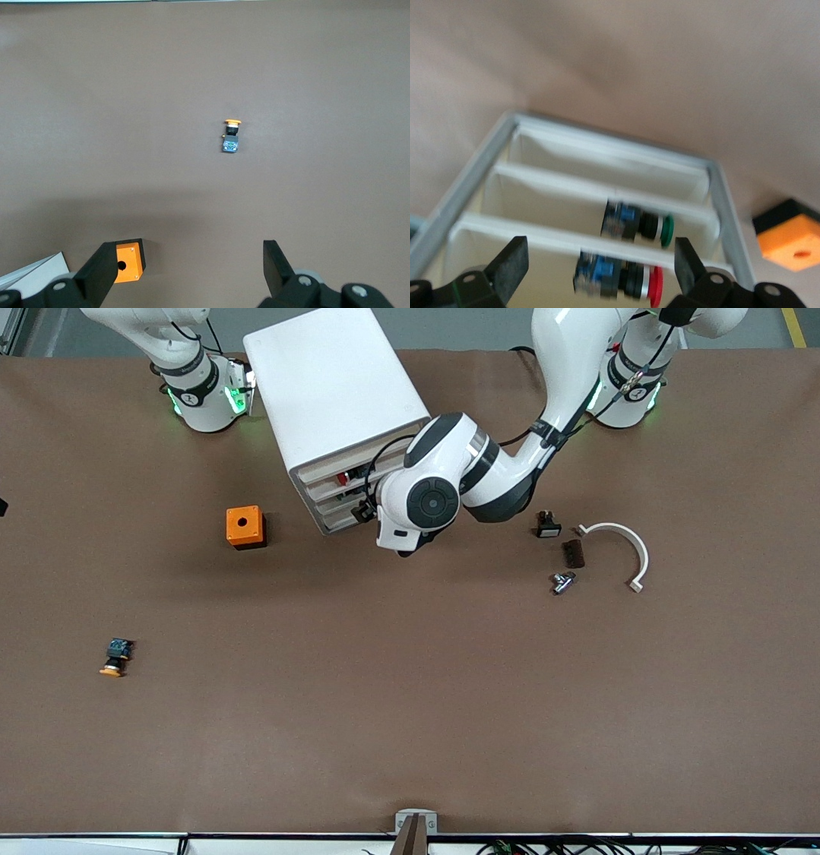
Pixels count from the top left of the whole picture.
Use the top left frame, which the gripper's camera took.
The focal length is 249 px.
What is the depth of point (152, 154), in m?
0.63
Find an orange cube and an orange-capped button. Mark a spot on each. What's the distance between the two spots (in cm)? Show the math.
Orange cube: at (128, 263), depth: about 56.6 cm
Orange-capped button: at (231, 136), depth: about 59.2 cm
Difference across the image: about 37.7 cm
Depth difference = 59.2 - 56.6 = 2.6 cm
Straight-line distance = sqrt(difference across the image^2 + depth difference^2) = sqrt(37.7^2 + 2.6^2) = 37.8 cm
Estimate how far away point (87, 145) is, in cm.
62.9
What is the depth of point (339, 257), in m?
0.62
